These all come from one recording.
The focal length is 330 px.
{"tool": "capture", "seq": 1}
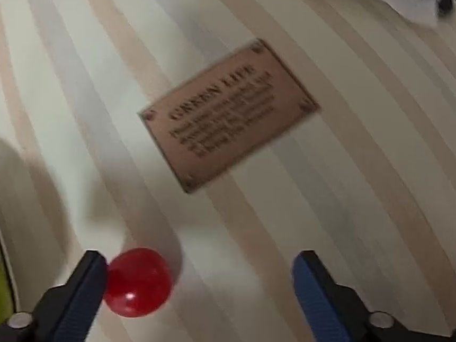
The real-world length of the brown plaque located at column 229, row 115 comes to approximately 3 inches.
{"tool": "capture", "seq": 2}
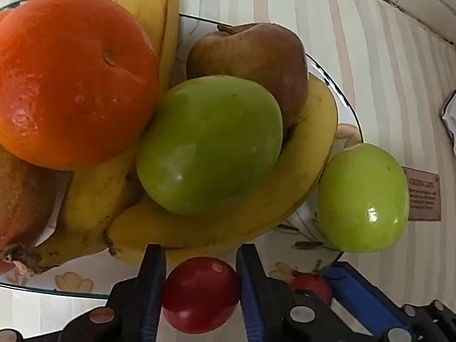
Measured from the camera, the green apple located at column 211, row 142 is 4 inches away.
